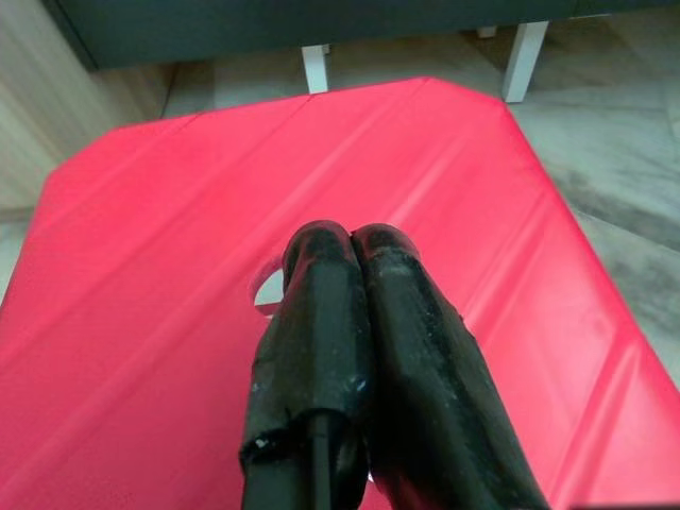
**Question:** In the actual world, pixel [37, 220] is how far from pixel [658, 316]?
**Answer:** Around 730 millimetres.

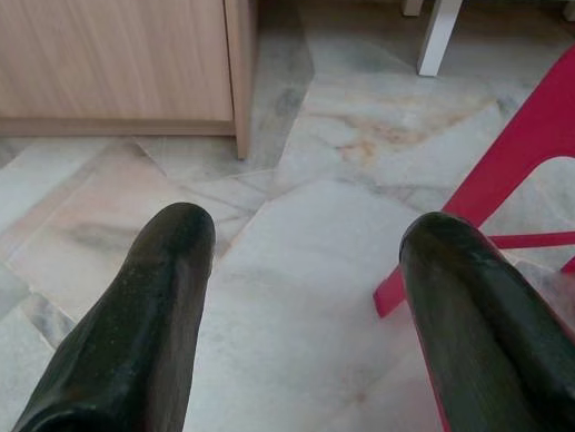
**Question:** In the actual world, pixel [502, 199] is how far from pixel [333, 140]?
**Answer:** Around 486 millimetres.

